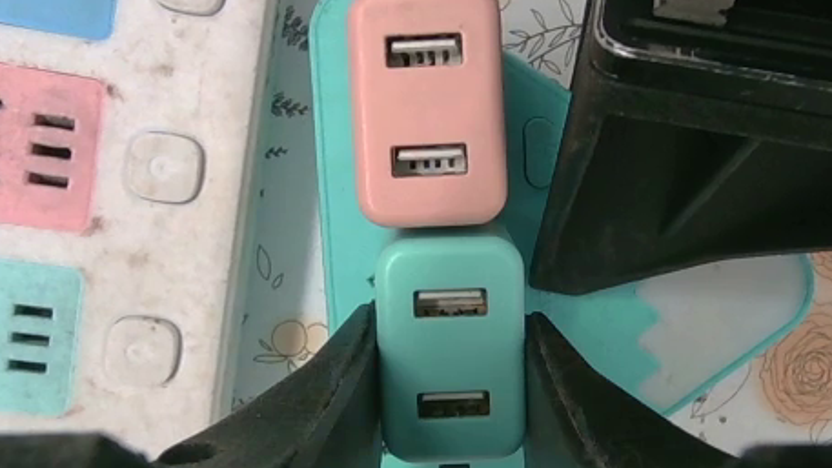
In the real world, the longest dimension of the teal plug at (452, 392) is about four centimetres.
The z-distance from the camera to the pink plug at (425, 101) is twelve centimetres.
